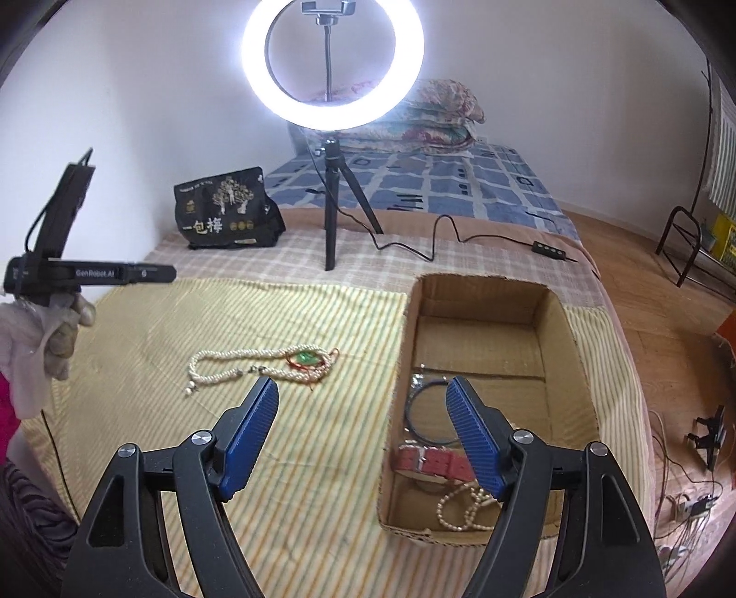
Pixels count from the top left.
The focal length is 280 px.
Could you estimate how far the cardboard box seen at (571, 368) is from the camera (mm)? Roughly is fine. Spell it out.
Two hundred seventeen millimetres
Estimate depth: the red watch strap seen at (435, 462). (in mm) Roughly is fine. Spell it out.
One hundred sixty-eight millimetres
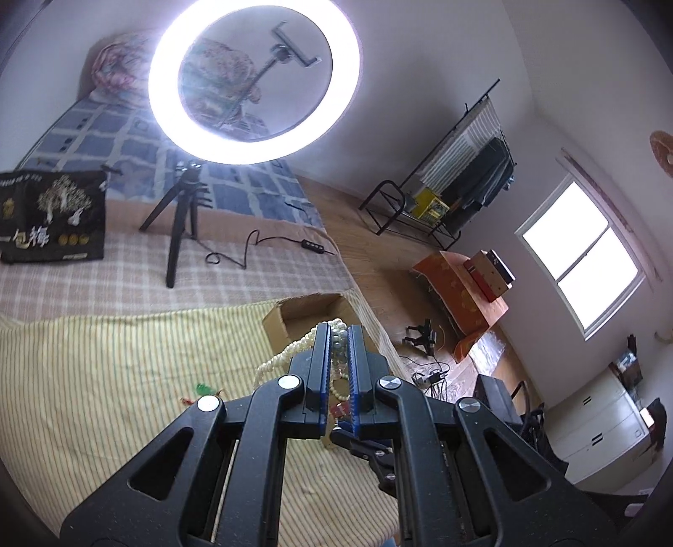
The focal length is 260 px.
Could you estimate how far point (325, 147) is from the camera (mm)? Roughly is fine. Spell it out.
One thousand eight hundred seven millimetres
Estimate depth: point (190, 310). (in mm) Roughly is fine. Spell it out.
Three hundred fifty-six millimetres
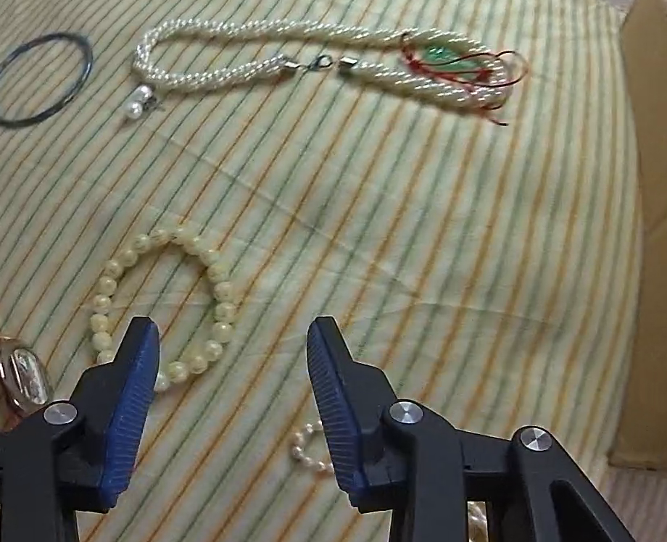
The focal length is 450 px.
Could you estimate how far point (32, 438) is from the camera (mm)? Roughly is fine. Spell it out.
Sixty-two millimetres
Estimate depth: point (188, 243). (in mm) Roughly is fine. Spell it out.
One hundred sixty-one millimetres
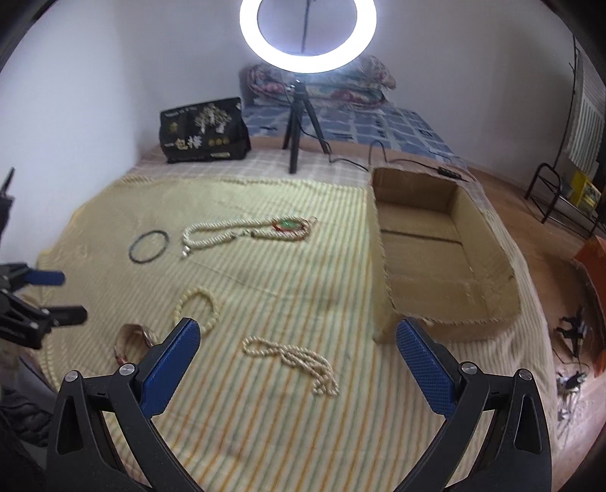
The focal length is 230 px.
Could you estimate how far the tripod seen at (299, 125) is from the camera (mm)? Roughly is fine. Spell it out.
Four hundred thirty-two millimetres
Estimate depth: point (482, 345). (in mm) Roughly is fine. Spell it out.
One hundred ninety-two millimetres
